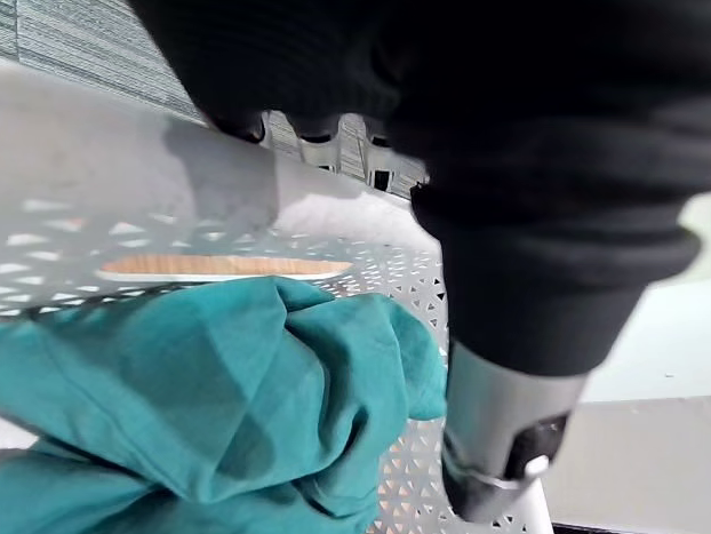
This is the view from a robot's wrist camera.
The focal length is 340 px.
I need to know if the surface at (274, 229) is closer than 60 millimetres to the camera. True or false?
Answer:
False
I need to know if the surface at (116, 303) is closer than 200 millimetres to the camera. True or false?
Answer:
True
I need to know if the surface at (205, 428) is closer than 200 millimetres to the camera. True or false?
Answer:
True
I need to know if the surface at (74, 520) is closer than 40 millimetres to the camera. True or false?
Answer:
False
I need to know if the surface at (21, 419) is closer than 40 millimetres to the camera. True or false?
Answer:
False
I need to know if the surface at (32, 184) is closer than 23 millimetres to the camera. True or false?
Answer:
False
